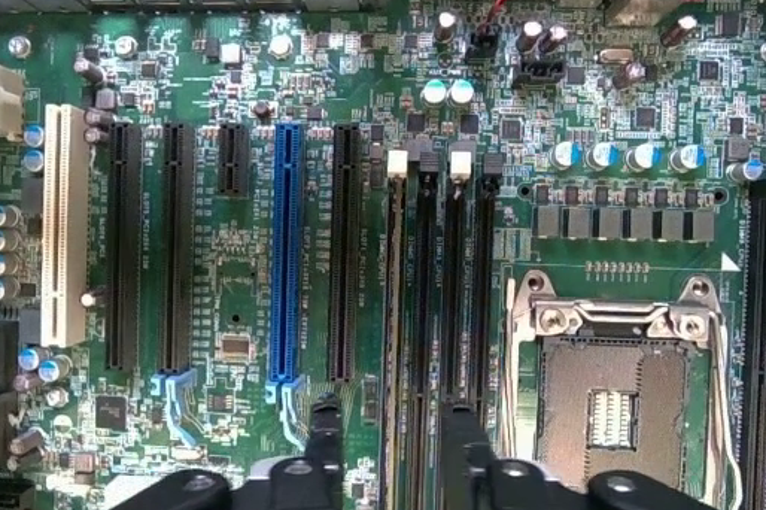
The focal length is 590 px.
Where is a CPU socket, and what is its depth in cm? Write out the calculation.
Pixel: (614, 398)
Edges: (501, 386), (726, 392)
Apparent span = √((726 − 501)² + (392 − 386)²) = 225 px
True span ≈ 7.8 cm
Depth = focal length × true span / apparent span = 590 × 7.8 / 225 = 20.5 cm
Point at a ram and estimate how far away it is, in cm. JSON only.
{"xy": [394, 339], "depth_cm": 20.7}
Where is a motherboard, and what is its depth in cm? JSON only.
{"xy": [227, 279], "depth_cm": 21.6}
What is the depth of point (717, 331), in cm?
19.8
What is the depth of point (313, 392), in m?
0.213
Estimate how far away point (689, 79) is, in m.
0.201
